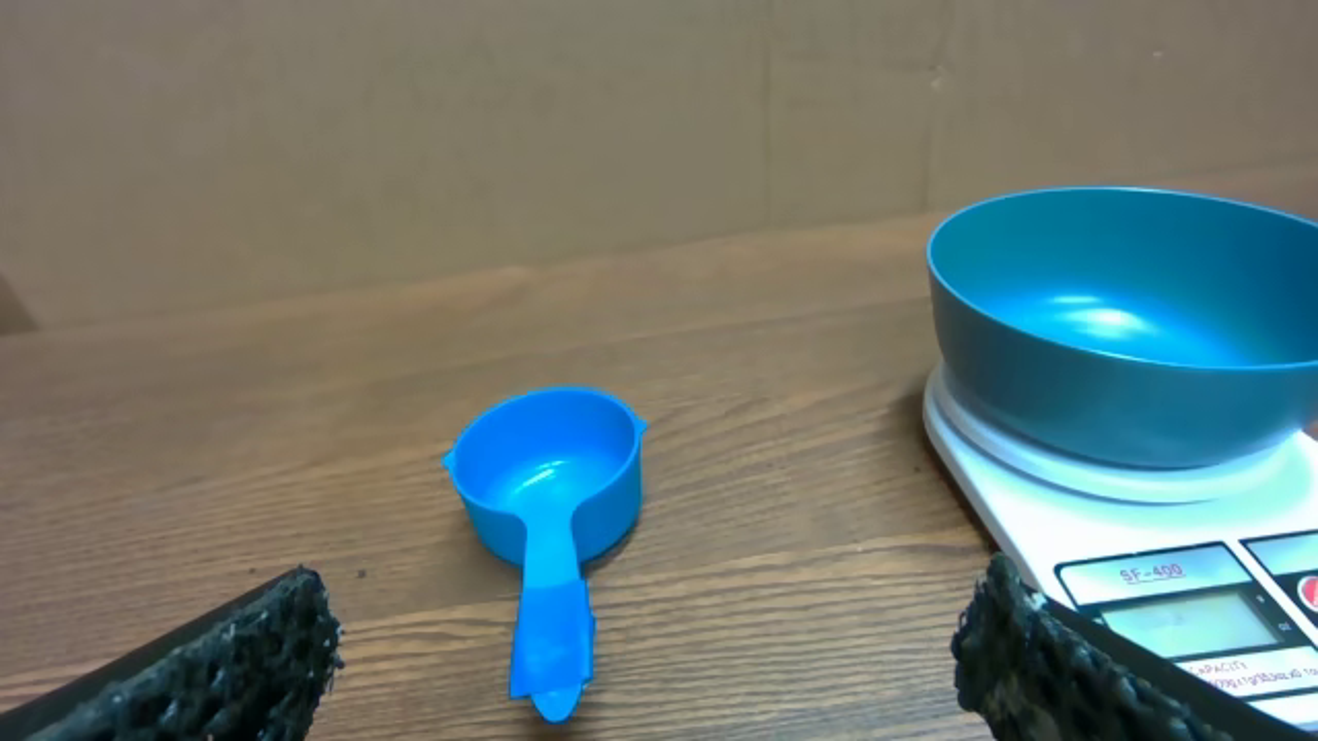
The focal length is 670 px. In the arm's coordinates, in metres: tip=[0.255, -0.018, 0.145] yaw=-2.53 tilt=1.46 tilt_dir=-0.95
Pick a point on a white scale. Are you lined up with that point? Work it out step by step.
White scale: pixel (1174, 552)
Going straight down, the gripper lands: below the picture
Offset right in the picture ≈ 0.187 m
Offset up in the picture ≈ 0.115 m
Picture right, in the arm's axes = (cos(yaw), sin(yaw)) = (cos(-2.53), sin(-2.53)) = (-0.819, -0.574)
Picture up, in the arm's axes = (-sin(yaw), cos(yaw)) = (0.574, -0.819)
Move = offset right · picture right + offset up · picture up = 0.187 · (-0.819, -0.574) + 0.115 · (0.574, -0.819) = (-0.087, -0.202) m
New position = tip + move = (0.255, -0.018) + (-0.087, -0.202) = (0.168, -0.220) m
Distance to move = √((-0.087)² + (-0.202)²) = 0.220 m
Lined up (within 0.02 m)? 0.220 ≥ 0.02, so no
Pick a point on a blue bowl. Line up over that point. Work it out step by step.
Blue bowl: pixel (1127, 299)
Going straight down, the gripper lands: below the picture
Offset right in the picture ≈ 0.235 m
Offset up in the picture ≈ 0.250 m
Picture right, in the arm's axes = (cos(yaw), sin(yaw)) = (cos(-2.53), sin(-2.53)) = (-0.819, -0.574)
Picture up, in the arm's axes = (-sin(yaw), cos(yaw)) = (0.574, -0.819)
Move = offset right · picture right + offset up · picture up = 0.235 · (-0.819, -0.574) + 0.250 · (0.574, -0.819) = (-0.049, -0.340) m
New position = tip + move = (0.255, -0.018) + (-0.049, -0.340) = (0.206, -0.358) m
Distance to move = √((-0.049)² + (-0.340)²) = 0.344 m
Already lined up (within 0.02 m)? 0.344 ≥ 0.02, so no
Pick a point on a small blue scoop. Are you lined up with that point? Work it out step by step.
Small blue scoop: pixel (542, 462)
Going straight down, the gripper lands: below the picture
Offset right in the picture ≈ -0.074 m
Offset up in the picture ≈ 0.206 m
Picture right, in the arm's axes = (cos(yaw), sin(yaw)) = (cos(-2.53), sin(-2.53)) = (-0.819, -0.574)
Picture up, in the arm's axes = (-sin(yaw), cos(yaw)) = (0.574, -0.819)
Move = offset right · picture right + offset up · picture up = -0.074 · (-0.819, -0.574) + 0.206 · (0.574, -0.819) = (0.179, -0.126) m
New position = tip + move = (0.255, -0.018) + (0.179, -0.126) = (0.434, -0.144) m
Distance to move = √(0.179² + (-0.126)²) = 0.219 m
Lined up (within 0.02 m)? 0.219 ≥ 0.02, so no
